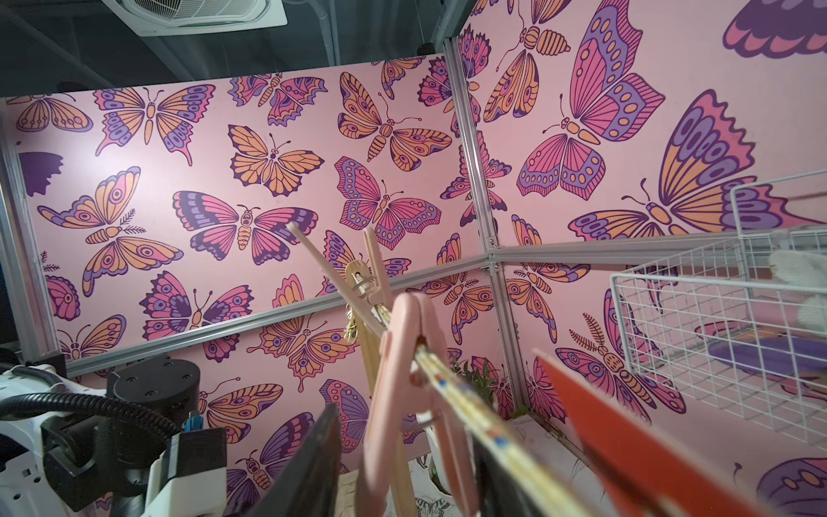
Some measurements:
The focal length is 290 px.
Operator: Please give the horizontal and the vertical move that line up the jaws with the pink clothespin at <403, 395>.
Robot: 1 mm to the left, then 22 mm up.
